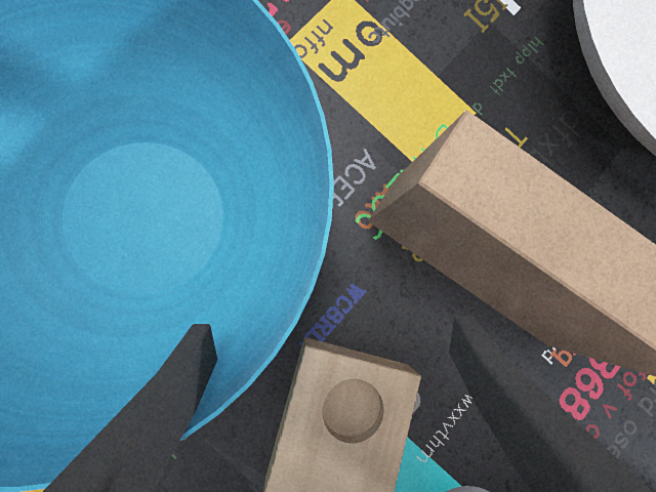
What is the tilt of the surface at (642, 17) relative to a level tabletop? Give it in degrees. 0°.
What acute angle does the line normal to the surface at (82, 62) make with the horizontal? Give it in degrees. 42°.
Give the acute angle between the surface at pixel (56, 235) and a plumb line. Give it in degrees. 57°.
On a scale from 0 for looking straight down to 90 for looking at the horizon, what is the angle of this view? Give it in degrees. 7°.
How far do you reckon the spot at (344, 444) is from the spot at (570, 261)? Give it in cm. 10.9 cm.
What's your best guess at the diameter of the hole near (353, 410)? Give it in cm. 2.6 cm.
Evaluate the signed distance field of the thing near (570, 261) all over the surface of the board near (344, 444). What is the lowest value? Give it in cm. 4.8 cm.
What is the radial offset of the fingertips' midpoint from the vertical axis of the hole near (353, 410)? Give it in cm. 3.9 cm.
